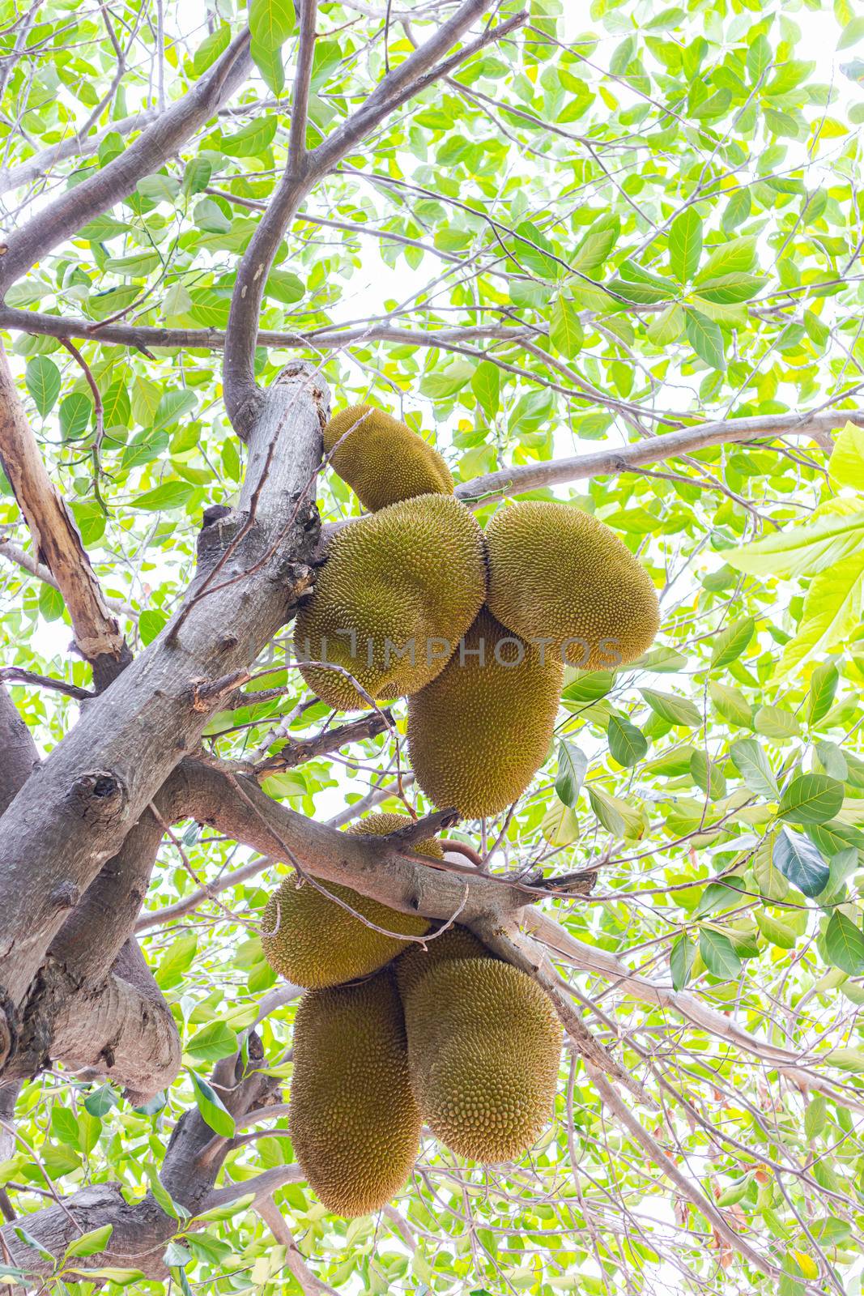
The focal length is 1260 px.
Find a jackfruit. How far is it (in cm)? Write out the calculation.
Location: (354, 1097)
Edge pixels: (349, 985), (354, 1216)
Apparent size = sqrt((354 - 349)**2 + (1216 - 985)**2) = 231 px
Real size ~ 36.0 cm
Depth = focal length * real size / apparent size = 1260 * 36.0 / 231 = 196.4 cm
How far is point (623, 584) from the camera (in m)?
2.001
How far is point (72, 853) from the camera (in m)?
1.415
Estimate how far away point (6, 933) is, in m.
1.344
